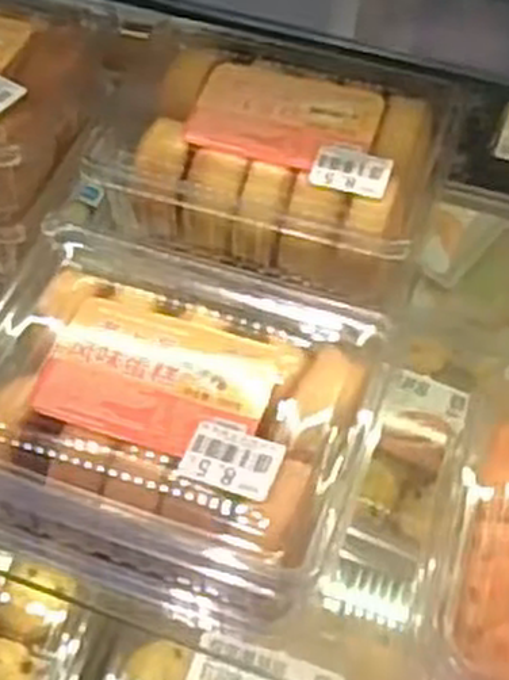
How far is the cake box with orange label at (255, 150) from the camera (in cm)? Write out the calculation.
Edge pixels: (103, 114), (428, 201)
Real span ≈ 18.8 cm
Apparent span = √((428 - 103)² + (201 - 114)²) = 336 px
Focal length ≈ 1050 px
Distance from the camera = focal length × real span / apparent span = 1050 × 18.8 / 336 = 58.8 cm
